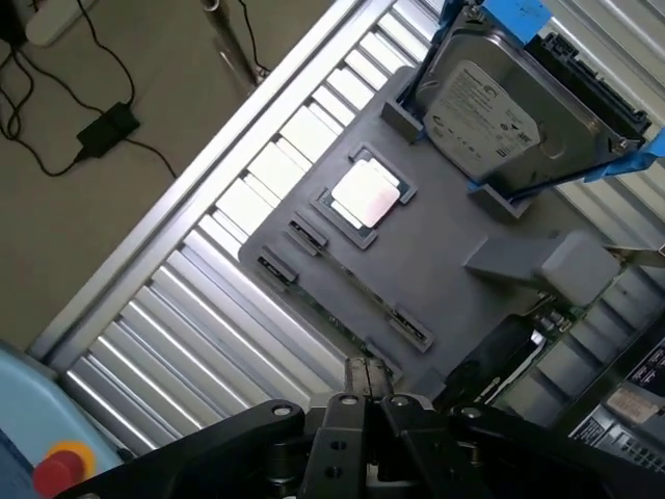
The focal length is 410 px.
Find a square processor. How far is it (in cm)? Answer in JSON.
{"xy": [368, 191], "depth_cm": 31.3}
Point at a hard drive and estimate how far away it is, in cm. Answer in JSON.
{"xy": [525, 119], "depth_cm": 20.8}
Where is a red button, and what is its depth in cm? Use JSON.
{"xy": [60, 470], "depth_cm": 28.0}
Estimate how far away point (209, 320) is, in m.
0.341
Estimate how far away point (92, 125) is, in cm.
118.5
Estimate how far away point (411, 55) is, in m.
0.332
